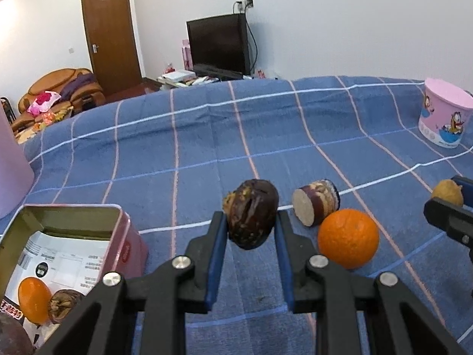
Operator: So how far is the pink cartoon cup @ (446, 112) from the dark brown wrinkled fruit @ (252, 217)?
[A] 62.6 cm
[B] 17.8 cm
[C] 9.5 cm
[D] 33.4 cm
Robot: D
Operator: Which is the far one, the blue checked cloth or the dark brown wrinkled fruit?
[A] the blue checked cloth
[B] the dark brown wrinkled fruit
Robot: A
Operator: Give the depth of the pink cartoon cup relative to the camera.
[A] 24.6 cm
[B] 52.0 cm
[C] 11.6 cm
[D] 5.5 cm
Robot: A
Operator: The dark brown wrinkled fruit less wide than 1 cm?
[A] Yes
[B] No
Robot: B
